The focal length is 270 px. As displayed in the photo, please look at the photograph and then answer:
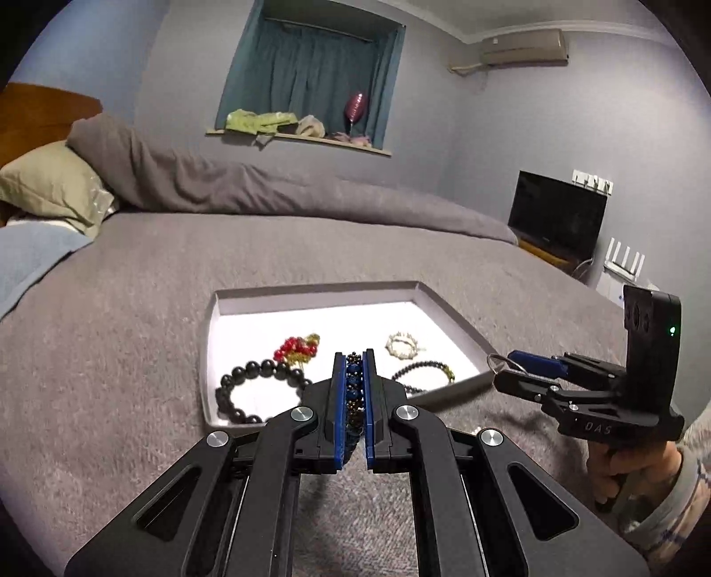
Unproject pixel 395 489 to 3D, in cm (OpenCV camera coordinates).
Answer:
(2.9, 14.2, 15.9)

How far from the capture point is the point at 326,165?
219.1cm

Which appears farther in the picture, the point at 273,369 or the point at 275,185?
the point at 275,185

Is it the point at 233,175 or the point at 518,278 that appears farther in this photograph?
the point at 233,175

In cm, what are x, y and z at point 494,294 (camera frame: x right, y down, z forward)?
(29.2, 0.2, 52.5)

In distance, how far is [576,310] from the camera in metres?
0.515

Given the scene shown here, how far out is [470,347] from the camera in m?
0.319

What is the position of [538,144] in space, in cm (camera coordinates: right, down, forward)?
(142.6, -116.2, 154.7)

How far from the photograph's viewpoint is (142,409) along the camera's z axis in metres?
0.166

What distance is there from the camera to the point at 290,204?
807 millimetres

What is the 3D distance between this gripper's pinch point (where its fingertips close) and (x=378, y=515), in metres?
0.117

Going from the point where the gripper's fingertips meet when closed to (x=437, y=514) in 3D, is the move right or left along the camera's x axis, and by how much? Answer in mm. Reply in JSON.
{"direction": "right", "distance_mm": 18}

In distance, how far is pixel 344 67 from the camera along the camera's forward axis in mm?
2216

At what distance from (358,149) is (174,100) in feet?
5.532

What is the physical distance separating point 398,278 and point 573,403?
0.410m

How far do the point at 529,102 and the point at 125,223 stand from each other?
2.686 metres

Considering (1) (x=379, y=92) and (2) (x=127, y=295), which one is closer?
(2) (x=127, y=295)

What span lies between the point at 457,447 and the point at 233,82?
8.216ft

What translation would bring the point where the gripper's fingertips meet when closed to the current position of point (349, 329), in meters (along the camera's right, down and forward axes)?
(-0.008, 0.010, 0.209)

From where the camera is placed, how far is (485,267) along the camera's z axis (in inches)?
26.89

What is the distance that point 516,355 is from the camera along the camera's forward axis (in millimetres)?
221

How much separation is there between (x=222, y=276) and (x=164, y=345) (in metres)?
0.188

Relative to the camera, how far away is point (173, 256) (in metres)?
0.441

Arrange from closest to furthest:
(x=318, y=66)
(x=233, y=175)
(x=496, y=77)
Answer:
(x=233, y=175)
(x=496, y=77)
(x=318, y=66)

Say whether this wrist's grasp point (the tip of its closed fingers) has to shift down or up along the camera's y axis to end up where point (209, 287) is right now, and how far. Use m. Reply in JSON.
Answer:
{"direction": "up", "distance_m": 0.043}

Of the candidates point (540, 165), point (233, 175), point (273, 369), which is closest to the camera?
point (273, 369)

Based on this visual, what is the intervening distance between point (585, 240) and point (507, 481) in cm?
182.3
